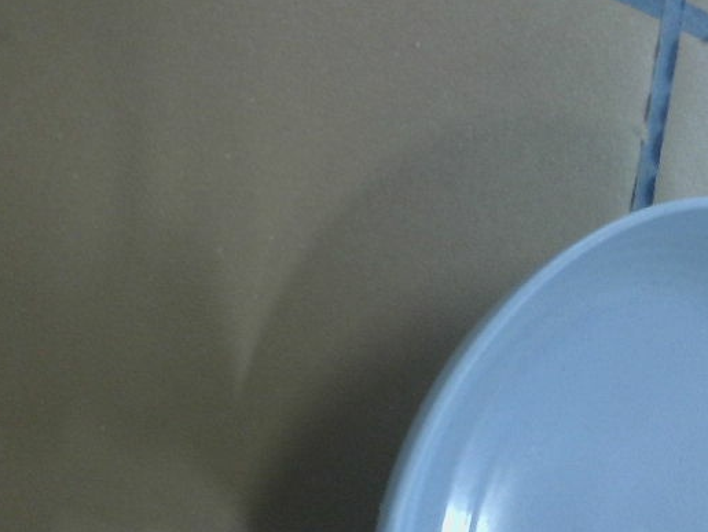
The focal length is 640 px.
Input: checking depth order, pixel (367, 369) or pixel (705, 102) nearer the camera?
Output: pixel (367, 369)
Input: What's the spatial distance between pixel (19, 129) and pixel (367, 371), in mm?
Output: 105 millimeters
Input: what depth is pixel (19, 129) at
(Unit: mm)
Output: 134 millimeters
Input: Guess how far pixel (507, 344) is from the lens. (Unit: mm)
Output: 189 millimeters
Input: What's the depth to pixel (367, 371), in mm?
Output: 177 millimeters
